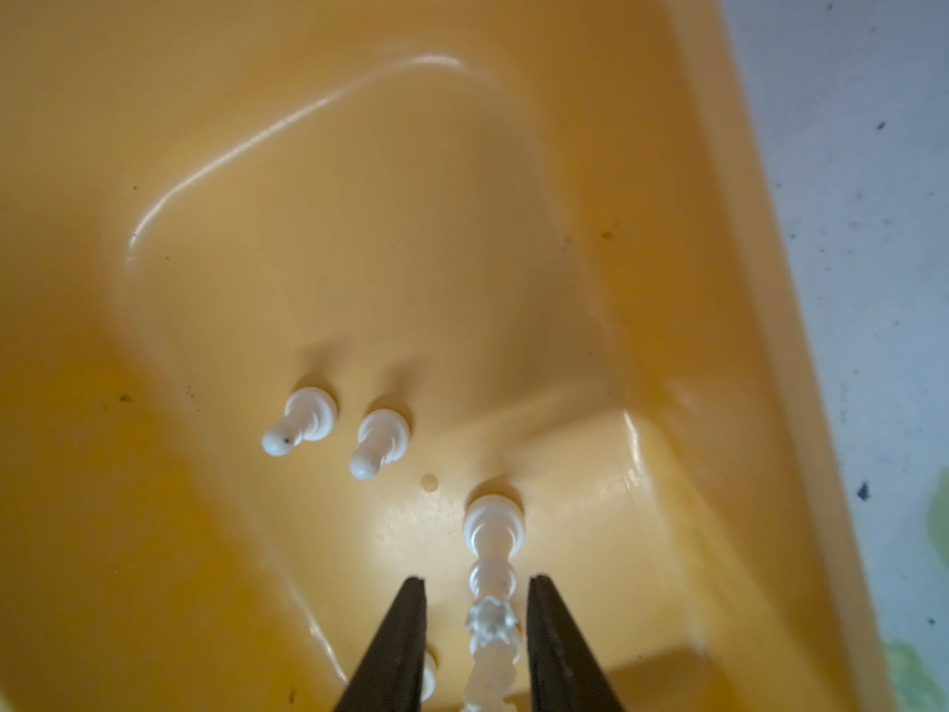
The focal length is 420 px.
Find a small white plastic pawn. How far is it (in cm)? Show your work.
Position in the image: (309, 414)
Opposite edges: (282, 455), (326, 391)
Apparent size = sqrt((326 - 282)^2 + (455 - 391)^2) = 78 px
True size: about 2.2 cm
Distance from the camera = focal length * true size / apparent size = 420 * 2.2 / 78 = 11.8 cm
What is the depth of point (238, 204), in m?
0.119
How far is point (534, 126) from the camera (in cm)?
10.7
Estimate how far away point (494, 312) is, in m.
0.121
